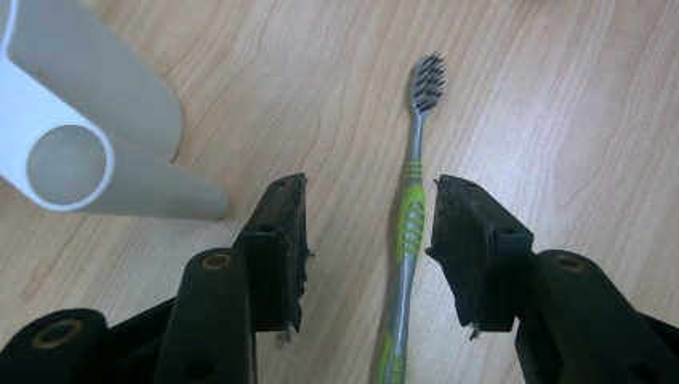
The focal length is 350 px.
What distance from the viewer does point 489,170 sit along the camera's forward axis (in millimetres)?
176

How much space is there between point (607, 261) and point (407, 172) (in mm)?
107

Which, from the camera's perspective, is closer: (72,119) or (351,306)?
(72,119)

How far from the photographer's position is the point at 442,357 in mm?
163

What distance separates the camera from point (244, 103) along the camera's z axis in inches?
7.28

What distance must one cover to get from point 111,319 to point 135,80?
11.7 cm

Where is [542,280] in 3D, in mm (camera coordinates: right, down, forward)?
(39, 17, 66)

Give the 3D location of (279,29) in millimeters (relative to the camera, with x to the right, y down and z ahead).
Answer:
(-32, -89, 190)

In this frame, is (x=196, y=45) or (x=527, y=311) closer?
(x=527, y=311)

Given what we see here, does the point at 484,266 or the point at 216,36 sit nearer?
the point at 484,266

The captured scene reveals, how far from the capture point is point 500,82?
7.16 inches

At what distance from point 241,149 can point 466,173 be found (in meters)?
0.117

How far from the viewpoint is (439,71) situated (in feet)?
0.555

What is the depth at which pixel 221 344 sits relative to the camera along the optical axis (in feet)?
0.170

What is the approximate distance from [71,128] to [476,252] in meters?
0.101

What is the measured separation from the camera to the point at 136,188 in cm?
9.3

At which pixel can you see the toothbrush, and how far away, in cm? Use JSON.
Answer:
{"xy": [407, 223], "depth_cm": 16.3}

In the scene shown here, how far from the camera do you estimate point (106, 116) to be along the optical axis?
122 millimetres
